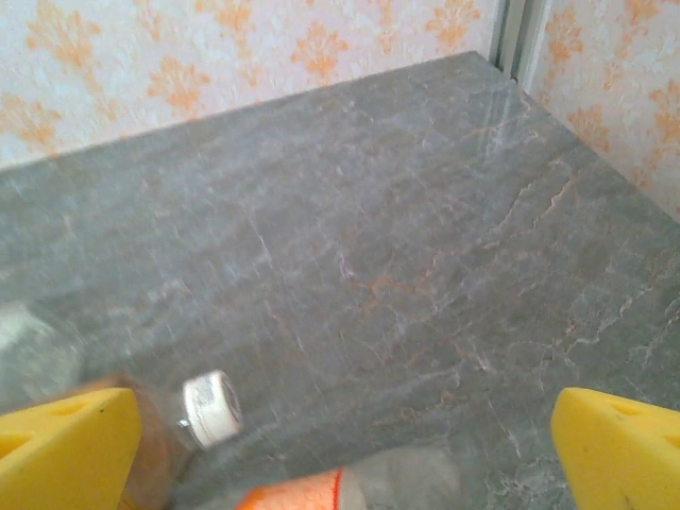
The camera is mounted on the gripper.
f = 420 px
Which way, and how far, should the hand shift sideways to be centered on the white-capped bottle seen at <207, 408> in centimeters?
left by 6.0 centimeters
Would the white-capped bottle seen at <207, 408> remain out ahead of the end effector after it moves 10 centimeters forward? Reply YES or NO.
NO
